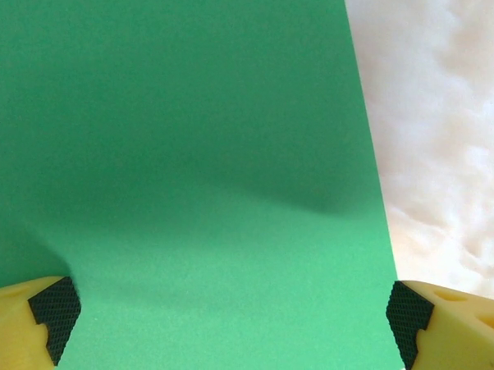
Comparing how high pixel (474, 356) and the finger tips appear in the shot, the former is lower.
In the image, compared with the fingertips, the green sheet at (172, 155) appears higher.
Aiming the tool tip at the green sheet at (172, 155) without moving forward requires 0.02 m to the left and 0.04 m up.
